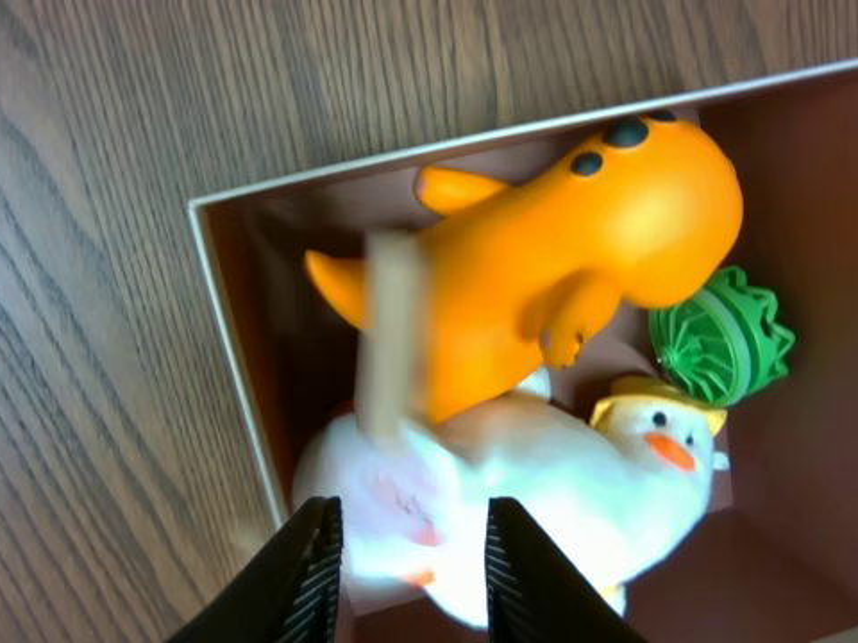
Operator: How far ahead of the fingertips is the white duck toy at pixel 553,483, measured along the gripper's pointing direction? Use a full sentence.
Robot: In the pointing direction, the distance still to close between the jaws and the white duck toy at pixel 553,483 is 68 millimeters.
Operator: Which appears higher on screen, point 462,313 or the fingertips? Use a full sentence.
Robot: Point 462,313 is higher in the picture.
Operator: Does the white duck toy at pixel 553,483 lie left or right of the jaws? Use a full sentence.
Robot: The lateral correction needed for the white duck toy at pixel 553,483 is to the right.
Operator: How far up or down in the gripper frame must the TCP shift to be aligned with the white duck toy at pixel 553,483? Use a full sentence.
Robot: The up/down offset of the white duck toy at pixel 553,483 from the tool axis, in gripper coordinates, is 47 millimeters down.
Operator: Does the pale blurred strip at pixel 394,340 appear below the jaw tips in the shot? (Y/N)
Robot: N.
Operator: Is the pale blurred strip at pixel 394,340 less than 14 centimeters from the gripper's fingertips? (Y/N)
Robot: Y.
